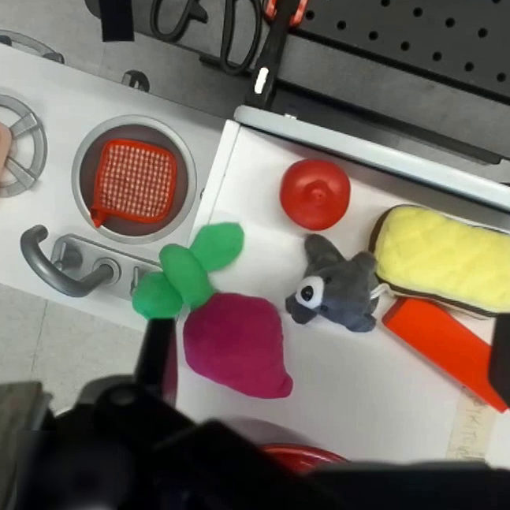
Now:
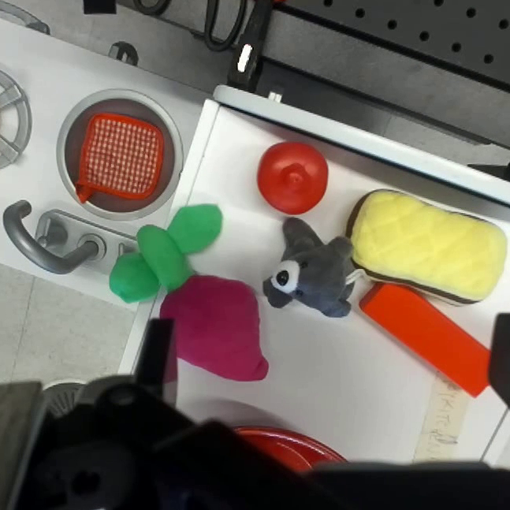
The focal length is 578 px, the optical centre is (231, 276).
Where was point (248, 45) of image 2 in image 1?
[265, 68]
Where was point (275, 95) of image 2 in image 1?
[291, 117]
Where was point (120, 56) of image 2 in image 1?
[133, 83]
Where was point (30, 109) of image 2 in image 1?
[45, 136]
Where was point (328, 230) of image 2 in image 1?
[350, 246]
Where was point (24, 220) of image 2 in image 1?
[41, 244]
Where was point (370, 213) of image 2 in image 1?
[392, 228]
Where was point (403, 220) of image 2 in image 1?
[427, 234]
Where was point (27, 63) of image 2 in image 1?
[43, 92]
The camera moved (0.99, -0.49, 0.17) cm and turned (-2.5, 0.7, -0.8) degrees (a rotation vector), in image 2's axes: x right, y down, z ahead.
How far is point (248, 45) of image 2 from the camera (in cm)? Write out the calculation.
Same point in image 1: (265, 68)
Lens distortion: small
Without the rotation = (265, 68) rotated by (2.5, -0.7, 0.8) degrees = (262, 40)
Disparity in x = 262 - 248 = 14 px
Pixels from centre = 262 - 231 = 31 px
Depth = (focal length * move right - pixels from centre * move ahead) / disparity = (578 * 0.99 - 31 * 0.17) / 14 = (572.22 - 5.27) / 14 = 566.95 / 14 = 40.5 cm
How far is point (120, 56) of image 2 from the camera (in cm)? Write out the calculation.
Same point in image 1: (133, 83)
Lens distortion: small
Without the rotation = (133, 83) rotated by (2.5, -0.7, 0.8) degrees = (127, 53)
Disparity in x = 127 - 120 = 7 px, too small to triangulate
Depth by eye ≈ 85.1 cm
